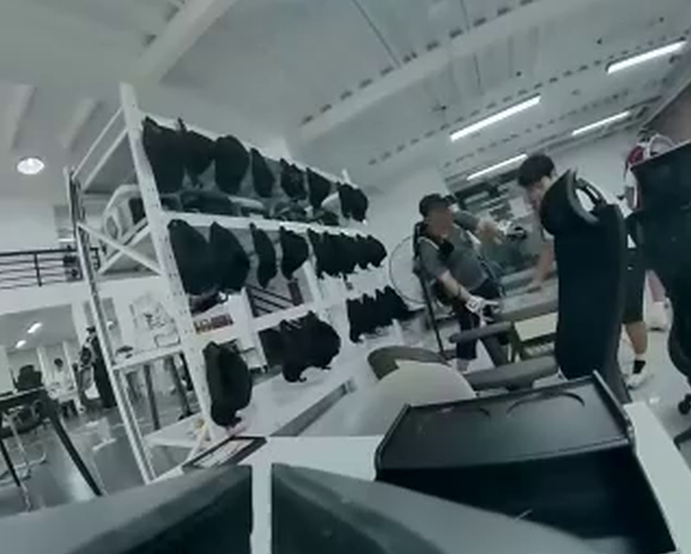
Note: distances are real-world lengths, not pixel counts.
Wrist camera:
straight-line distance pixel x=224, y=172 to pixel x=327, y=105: 2.285 m
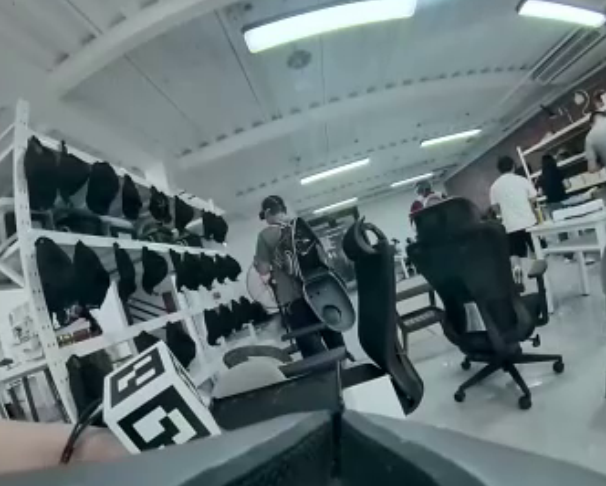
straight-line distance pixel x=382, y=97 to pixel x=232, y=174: 2.344 m
